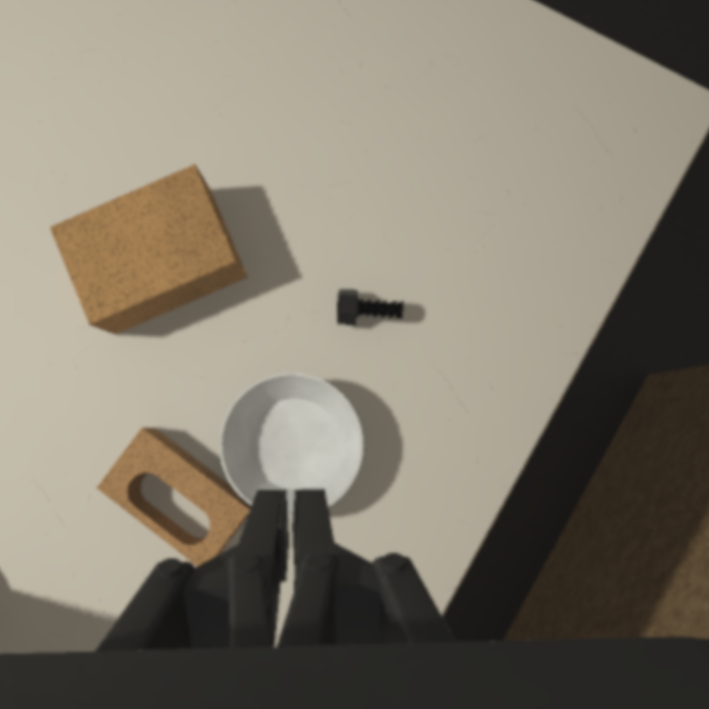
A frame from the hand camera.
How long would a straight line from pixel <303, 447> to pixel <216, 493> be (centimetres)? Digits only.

7.6

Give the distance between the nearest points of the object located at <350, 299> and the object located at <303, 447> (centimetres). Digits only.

5.0

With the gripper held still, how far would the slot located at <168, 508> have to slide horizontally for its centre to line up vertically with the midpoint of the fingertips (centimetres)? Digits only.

13.1

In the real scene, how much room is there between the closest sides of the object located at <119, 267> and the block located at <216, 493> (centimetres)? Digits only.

8.2

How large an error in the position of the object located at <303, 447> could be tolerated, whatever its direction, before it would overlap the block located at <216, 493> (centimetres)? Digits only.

0.5

